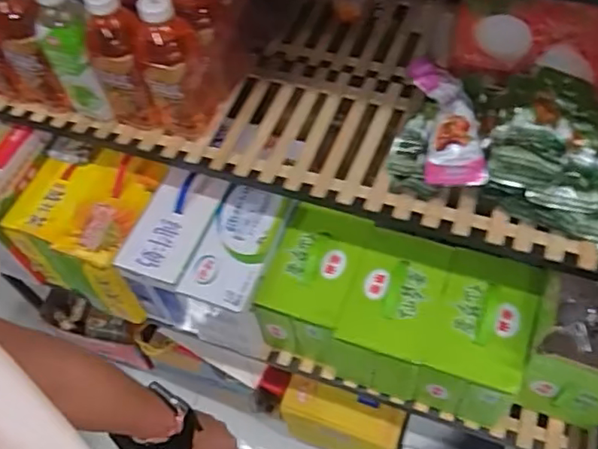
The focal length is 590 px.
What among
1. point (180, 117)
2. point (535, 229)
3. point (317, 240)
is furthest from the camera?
point (317, 240)

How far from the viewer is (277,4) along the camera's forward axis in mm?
1038

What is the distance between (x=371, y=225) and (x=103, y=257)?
44.0 cm

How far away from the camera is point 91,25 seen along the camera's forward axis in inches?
32.45

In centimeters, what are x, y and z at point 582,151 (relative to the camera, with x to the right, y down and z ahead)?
(37.4, -9.6, 77.0)

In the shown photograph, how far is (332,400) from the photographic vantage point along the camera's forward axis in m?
1.19

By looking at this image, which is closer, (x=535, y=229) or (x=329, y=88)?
(x=535, y=229)

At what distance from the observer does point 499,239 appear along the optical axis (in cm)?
79.1

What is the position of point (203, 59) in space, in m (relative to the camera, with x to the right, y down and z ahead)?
(-0.136, -0.236, 0.840)

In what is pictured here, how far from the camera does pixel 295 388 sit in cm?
120.9

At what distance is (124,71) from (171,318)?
446 millimetres

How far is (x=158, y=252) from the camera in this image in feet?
3.10

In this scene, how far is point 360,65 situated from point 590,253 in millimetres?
469

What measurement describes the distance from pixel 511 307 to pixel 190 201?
0.54 meters

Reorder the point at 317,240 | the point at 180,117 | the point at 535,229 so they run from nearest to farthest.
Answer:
the point at 535,229, the point at 180,117, the point at 317,240

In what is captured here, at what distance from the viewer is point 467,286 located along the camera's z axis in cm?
90.9

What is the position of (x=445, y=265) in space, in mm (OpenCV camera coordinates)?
(238, 67, 948)

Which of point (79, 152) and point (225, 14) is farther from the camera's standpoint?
point (79, 152)

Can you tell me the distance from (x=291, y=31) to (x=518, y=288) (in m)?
0.58

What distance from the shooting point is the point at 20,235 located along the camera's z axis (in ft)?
3.29

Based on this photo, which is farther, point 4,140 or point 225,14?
point 4,140

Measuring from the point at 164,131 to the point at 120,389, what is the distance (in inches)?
18.84

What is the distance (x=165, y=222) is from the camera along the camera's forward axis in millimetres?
972
